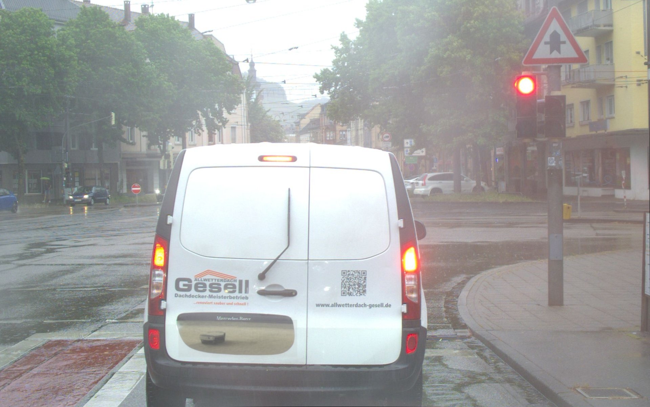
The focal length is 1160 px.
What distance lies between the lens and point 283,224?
6850 millimetres

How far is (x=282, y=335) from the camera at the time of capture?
22.4ft

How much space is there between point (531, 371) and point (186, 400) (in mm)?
3483

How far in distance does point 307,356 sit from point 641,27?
252 inches

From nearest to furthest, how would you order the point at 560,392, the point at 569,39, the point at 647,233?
the point at 560,392 < the point at 647,233 < the point at 569,39

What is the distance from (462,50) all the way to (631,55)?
49.9m

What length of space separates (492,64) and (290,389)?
185ft

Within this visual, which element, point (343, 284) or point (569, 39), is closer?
point (343, 284)

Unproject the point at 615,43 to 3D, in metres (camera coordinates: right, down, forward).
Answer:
(2.95, -1.55, 11.69)

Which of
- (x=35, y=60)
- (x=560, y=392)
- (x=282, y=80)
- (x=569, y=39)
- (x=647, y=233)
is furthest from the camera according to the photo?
(x=35, y=60)

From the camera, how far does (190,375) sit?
685 centimetres

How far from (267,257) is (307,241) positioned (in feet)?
0.85

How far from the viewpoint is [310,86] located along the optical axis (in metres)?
6.84

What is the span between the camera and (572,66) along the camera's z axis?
14.7 metres

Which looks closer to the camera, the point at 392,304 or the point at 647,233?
the point at 392,304

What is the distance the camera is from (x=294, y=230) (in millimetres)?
6844

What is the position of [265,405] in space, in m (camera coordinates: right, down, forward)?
(-0.33, 1.20, 6.82)

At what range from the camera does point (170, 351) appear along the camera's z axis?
22.3ft

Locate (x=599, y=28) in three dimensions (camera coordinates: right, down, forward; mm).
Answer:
(2809, -1715, 11772)

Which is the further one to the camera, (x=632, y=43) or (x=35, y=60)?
(x=35, y=60)

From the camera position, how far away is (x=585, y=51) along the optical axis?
577 inches

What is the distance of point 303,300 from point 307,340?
0.76 ft

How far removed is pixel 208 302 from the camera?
6865 mm
